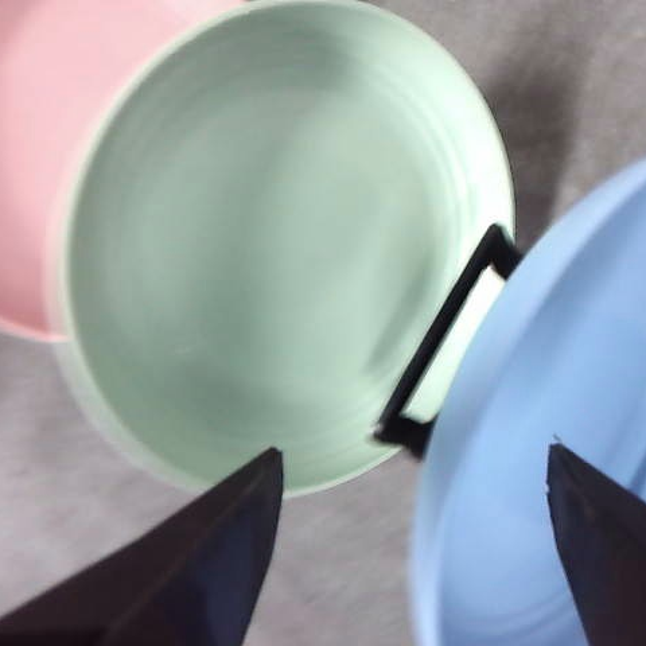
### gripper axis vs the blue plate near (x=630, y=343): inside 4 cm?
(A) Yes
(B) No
(B) No

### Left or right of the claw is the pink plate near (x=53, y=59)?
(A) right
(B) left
(B) left

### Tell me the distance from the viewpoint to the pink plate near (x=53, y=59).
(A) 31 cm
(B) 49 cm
(A) 31 cm

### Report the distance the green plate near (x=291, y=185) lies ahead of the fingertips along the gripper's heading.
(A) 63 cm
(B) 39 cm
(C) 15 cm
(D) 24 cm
(C) 15 cm

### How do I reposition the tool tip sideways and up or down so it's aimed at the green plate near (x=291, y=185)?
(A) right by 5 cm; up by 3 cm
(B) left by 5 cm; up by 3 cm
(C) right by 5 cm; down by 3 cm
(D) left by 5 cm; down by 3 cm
(B) left by 5 cm; up by 3 cm

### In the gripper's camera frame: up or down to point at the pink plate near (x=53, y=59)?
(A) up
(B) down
(A) up

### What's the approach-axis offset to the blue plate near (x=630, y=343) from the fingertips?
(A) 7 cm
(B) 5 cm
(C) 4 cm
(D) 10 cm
(D) 10 cm

